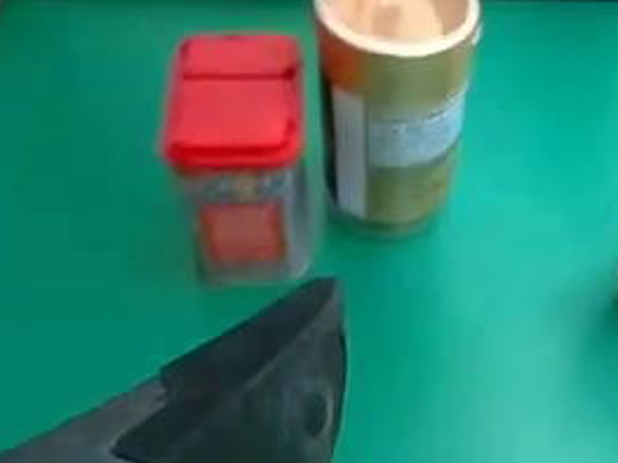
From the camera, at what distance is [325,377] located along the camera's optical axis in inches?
3.88

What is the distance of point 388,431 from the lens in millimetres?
300

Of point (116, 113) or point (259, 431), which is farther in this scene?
point (116, 113)

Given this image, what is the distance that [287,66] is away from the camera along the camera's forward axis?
310 millimetres

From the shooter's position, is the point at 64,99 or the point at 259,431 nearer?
the point at 259,431

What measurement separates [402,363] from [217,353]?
239 millimetres

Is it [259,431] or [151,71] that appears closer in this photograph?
[259,431]

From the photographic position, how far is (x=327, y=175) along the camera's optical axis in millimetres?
349

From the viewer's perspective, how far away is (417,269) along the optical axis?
0.342m

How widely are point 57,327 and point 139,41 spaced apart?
0.560 ft

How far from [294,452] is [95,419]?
2.5 centimetres

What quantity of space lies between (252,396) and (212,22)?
15.32 inches

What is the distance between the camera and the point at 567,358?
1.021ft

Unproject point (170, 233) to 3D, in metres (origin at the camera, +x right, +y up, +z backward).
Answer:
(-0.057, 0.000, -0.359)

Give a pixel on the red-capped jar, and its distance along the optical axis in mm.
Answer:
[231, 153], 285 mm

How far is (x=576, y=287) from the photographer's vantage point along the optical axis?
0.330 metres

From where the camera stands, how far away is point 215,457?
0.238ft

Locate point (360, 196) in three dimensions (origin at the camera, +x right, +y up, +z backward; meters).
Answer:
(0.023, 0.015, -0.335)
